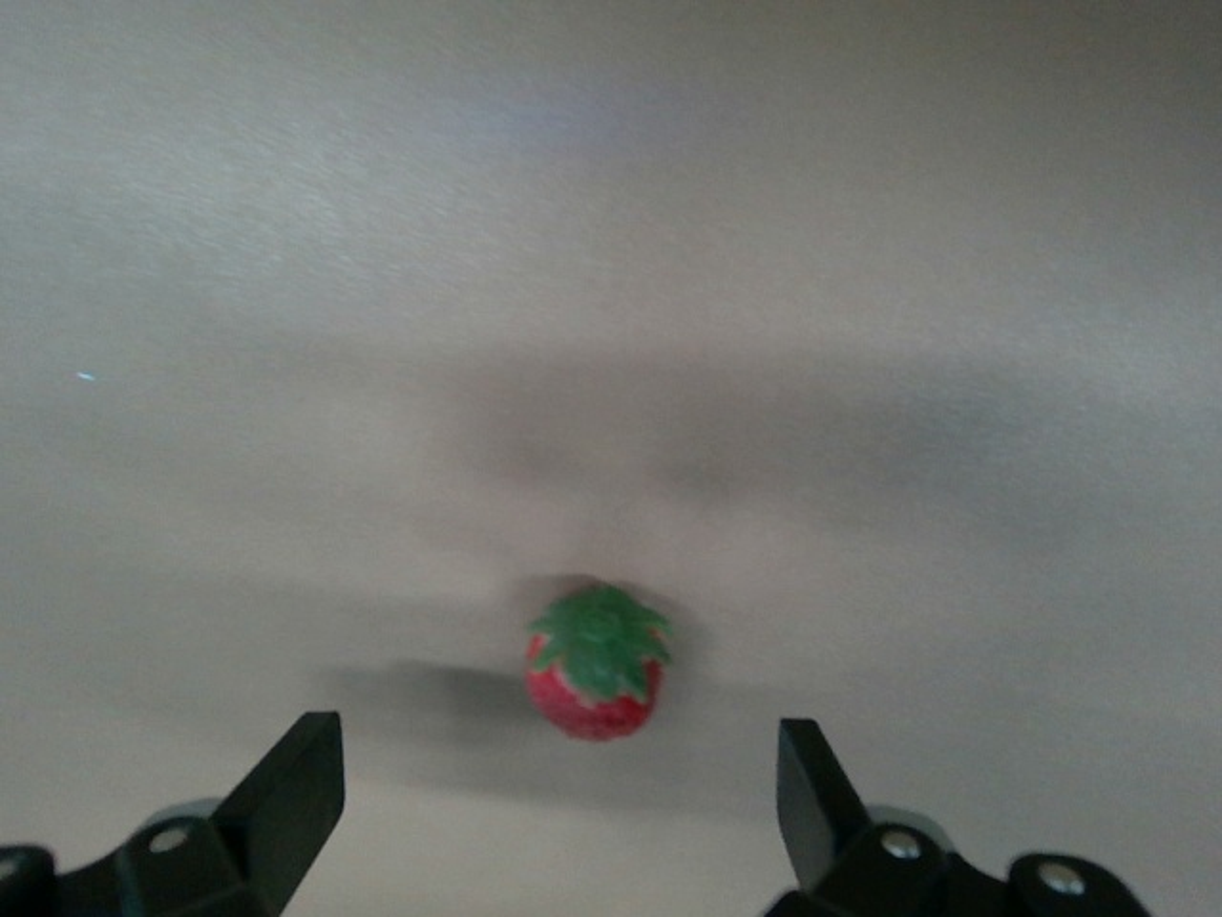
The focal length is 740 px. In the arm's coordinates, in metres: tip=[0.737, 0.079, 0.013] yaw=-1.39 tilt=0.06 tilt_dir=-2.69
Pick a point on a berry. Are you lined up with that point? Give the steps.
Berry: pixel (598, 663)
Where the gripper would land: (567, 730)
Error right in the image ≈ 0.007 m
Error up in the image ≈ 0.020 m
Image right, in the arm's axes = (cos(yaw), sin(yaw)) = (cos(-1.39), sin(-1.39)) = (0.180, -0.984)
Image up, in the arm's axes = (-sin(yaw), cos(yaw)) = (0.984, 0.180)
Move = error right × image right + error up × image up = 0.007 × (0.180, -0.984) + 0.020 × (0.984, 0.180) = (0.021, -0.003) m
Goal = tip + move = (0.737, 0.079) + (0.021, -0.003) = (0.758, 0.076) m
Length of the move = √(0.021² + (-0.003)²) = 0.021 m
Lined up (within 0.02 m)? 0.021 ≥ 0.02, so no
